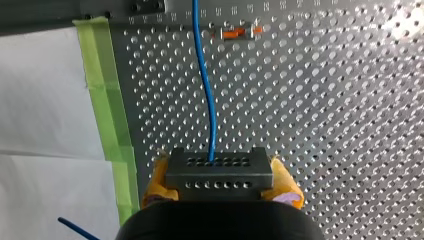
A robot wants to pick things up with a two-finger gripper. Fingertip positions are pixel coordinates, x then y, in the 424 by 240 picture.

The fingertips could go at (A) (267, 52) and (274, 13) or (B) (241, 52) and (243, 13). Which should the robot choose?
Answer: B

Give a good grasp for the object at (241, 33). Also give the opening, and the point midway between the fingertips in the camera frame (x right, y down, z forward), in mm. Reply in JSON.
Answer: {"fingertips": [[238, 46], [240, 18]], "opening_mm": 27, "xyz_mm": [26, -95, 301]}

